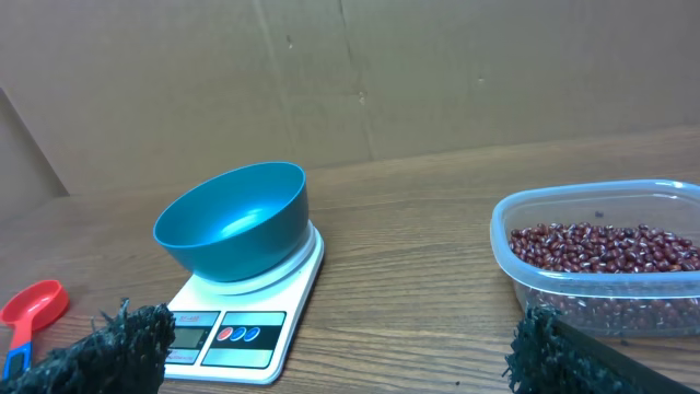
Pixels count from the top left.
Along the camera's viewing axis, the spot at [103, 355] is 6.8 cm out.
The spot at [253, 207] has a depth from the camera of 46.8 cm.
The scene depth at the spot at [668, 154] is 44.8 cm.
The scene depth at the spot at [518, 285] is 26.5 cm.
From the viewpoint of this photo, the spot at [33, 247] is 66.5 cm away.
